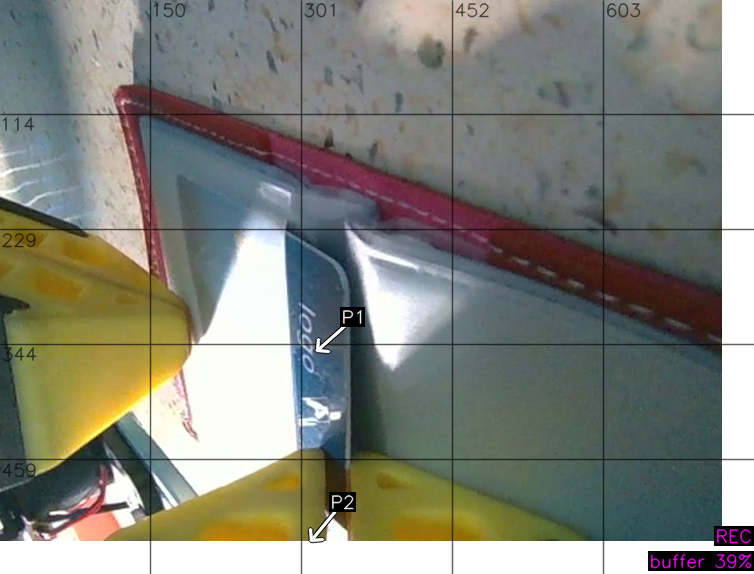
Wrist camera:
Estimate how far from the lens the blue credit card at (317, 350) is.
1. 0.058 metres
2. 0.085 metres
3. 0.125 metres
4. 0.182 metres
2

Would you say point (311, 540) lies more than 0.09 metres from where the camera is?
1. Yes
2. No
2

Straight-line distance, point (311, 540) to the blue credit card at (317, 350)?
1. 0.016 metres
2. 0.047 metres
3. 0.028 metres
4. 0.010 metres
3

